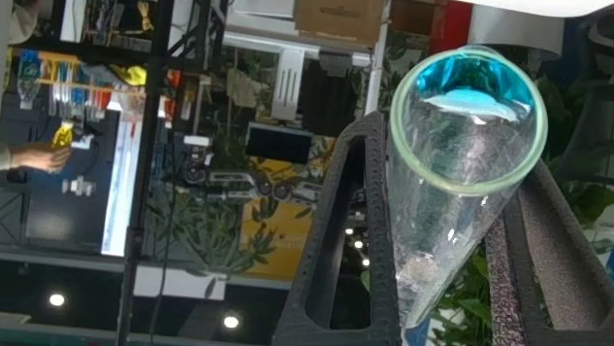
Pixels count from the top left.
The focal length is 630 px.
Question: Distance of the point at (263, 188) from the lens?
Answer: about 2.97 m

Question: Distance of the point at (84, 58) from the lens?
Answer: about 2.08 m

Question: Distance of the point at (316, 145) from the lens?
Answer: about 3.04 m

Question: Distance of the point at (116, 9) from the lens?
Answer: about 2.66 m

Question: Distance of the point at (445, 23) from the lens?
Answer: about 2.87 m

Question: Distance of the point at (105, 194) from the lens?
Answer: about 3.97 m

